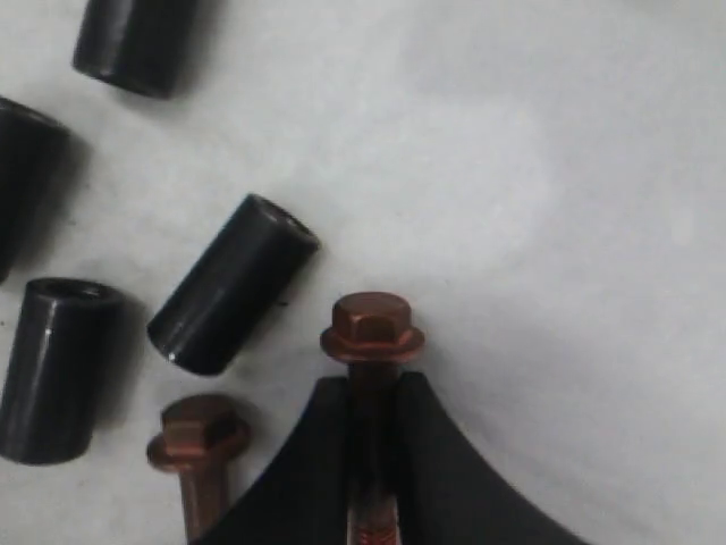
camera depth of the point at column 124, row 68: 10.0 cm.
the point at column 126, row 469 distance from viewpoint: 12.9 cm.
the point at column 114, row 117 depth estimate: 11.6 cm.
camera proximity the point at column 338, row 521 vs the point at column 61, row 109: The point at column 338, row 521.
the point at column 483, row 109 distance from viewpoint: 11.9 cm.
estimated 3D distance, the point at column 126, row 469 to the point at column 338, row 521: 7.3 cm.
